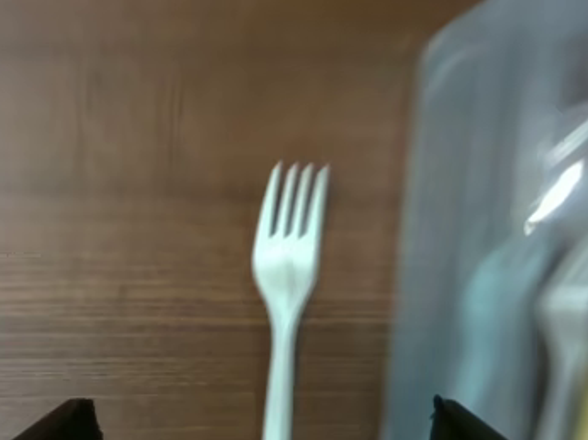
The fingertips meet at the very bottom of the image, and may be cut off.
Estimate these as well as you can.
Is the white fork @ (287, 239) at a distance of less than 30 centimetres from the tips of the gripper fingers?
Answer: Yes
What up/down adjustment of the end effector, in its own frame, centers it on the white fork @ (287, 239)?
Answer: Down: 3.1 centimetres
